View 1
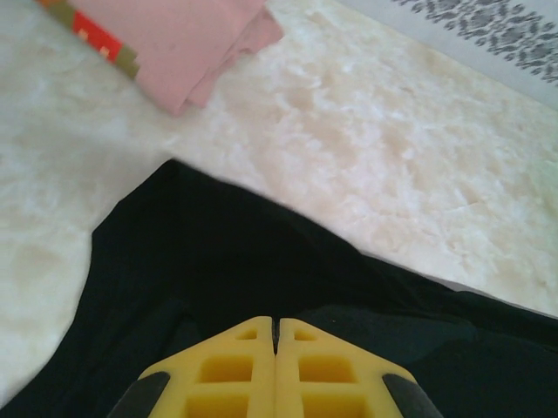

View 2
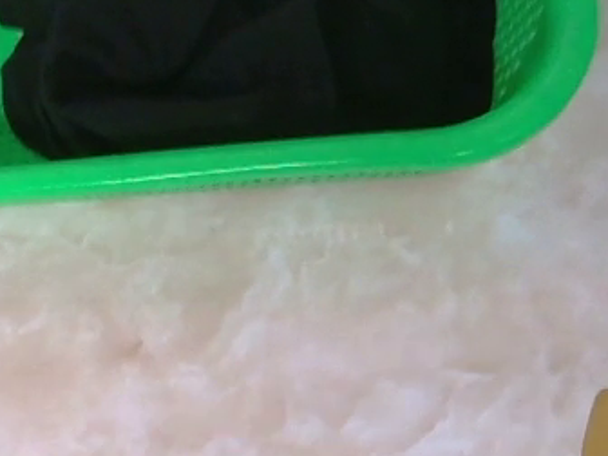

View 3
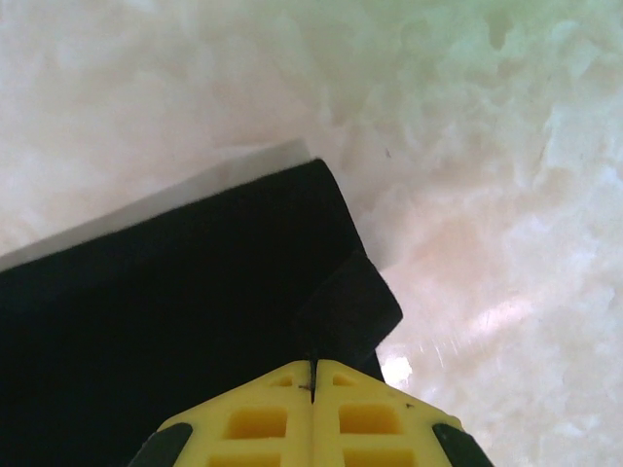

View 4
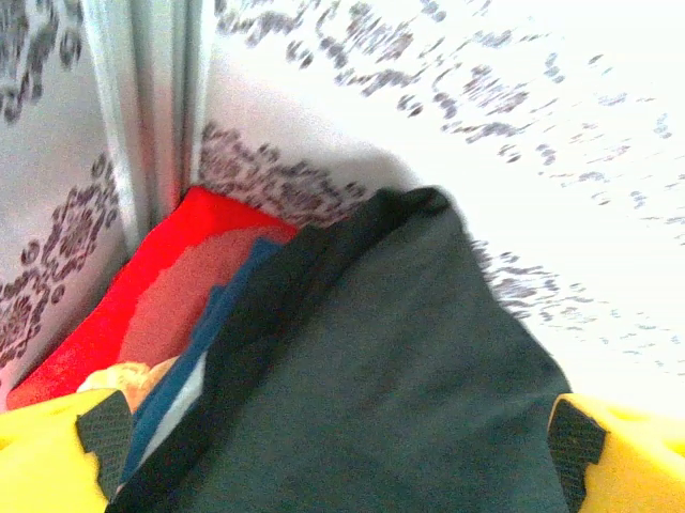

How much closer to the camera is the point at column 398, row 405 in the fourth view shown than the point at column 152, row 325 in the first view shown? 5.1 cm
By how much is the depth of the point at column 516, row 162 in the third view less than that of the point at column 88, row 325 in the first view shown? 9.3 cm
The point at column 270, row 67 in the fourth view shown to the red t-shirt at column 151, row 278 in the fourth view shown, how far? 15.3 cm
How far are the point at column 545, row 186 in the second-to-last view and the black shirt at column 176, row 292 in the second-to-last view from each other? 15.0 cm
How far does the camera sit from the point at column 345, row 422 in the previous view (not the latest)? 7.1 cm
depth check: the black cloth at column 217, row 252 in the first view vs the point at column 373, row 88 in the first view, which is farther the point at column 373, row 88 in the first view
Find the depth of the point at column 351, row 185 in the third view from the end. 37.2 cm
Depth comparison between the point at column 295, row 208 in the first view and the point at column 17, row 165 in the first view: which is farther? the point at column 295, row 208 in the first view
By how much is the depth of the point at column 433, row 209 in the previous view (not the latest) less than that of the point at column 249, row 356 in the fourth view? 4.0 cm
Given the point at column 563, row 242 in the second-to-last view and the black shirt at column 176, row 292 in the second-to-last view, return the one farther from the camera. the point at column 563, row 242 in the second-to-last view
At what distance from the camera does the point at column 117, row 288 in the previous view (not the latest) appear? 13.2 cm
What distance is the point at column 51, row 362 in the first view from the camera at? 23.0 cm
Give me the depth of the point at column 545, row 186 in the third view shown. 15.5 cm
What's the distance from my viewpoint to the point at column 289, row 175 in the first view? 35.5 cm
